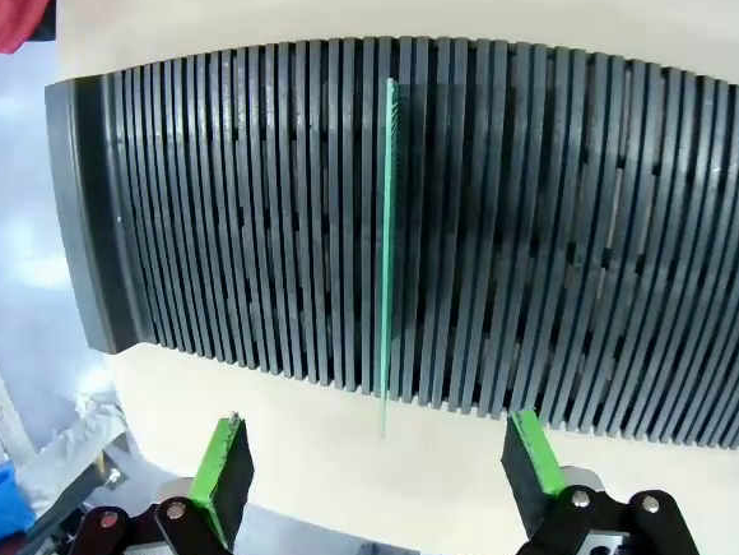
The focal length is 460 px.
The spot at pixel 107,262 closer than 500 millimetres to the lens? Yes.
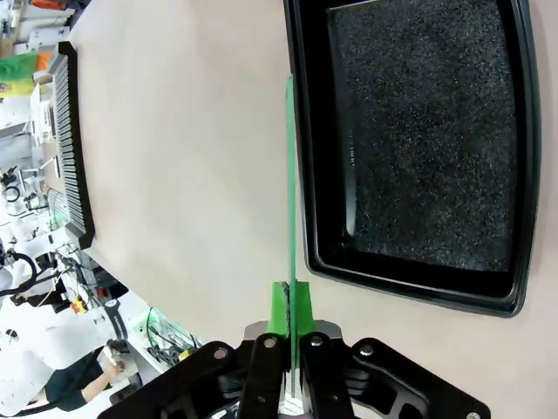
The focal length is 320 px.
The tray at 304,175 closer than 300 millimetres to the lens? Yes.
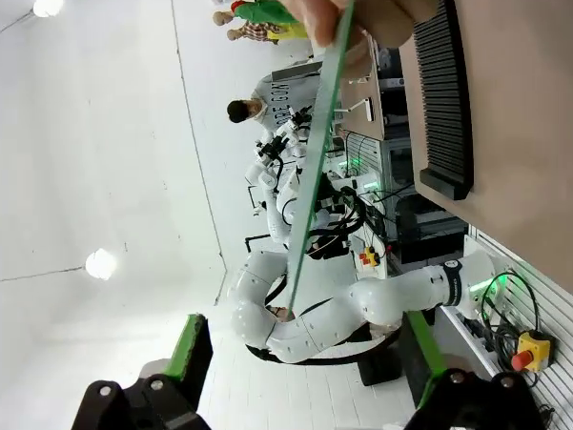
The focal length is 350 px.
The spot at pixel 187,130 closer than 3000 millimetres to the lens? No.
